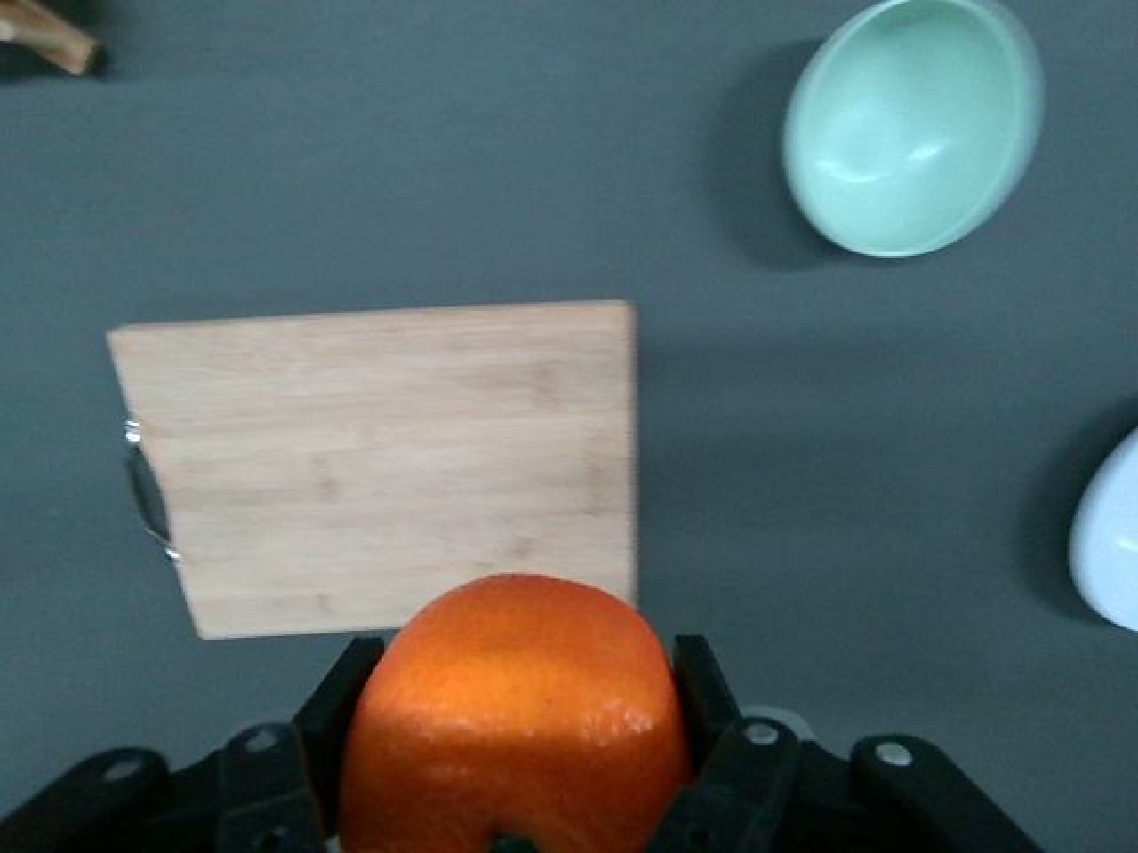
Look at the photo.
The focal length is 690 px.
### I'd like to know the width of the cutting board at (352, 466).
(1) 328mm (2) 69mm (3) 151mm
1

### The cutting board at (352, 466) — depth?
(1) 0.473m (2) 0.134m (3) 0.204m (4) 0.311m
1

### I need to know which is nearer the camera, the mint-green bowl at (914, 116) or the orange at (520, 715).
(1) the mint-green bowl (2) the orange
2

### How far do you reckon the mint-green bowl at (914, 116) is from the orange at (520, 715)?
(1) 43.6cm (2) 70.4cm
1

